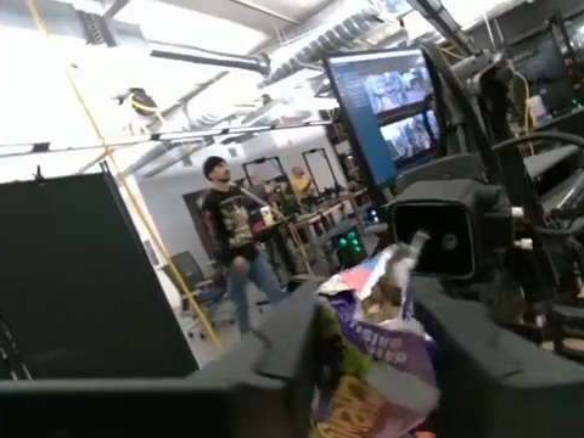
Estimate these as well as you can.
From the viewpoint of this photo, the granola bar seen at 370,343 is 0.09 m away.
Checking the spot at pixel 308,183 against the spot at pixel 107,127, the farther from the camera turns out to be the spot at pixel 308,183.
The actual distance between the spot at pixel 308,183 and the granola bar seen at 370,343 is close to 5.60 m.
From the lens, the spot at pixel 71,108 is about 3.80 m away.
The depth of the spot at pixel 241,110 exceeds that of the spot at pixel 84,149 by 1.43 m.
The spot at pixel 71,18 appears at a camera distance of 2.93 m.
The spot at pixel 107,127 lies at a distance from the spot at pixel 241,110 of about 1.80 m.
